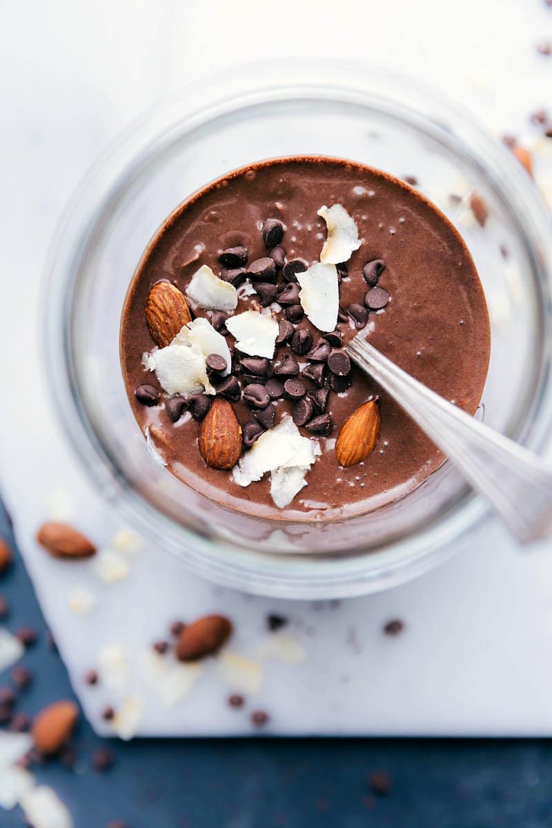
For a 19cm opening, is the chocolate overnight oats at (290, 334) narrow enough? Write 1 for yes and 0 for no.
1

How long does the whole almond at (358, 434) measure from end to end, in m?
0.021m

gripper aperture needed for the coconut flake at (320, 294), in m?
0.011m

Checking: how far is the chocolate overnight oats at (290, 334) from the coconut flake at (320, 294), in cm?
1.3cm

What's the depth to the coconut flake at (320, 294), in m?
0.355m

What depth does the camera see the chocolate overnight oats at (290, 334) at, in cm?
35.7cm

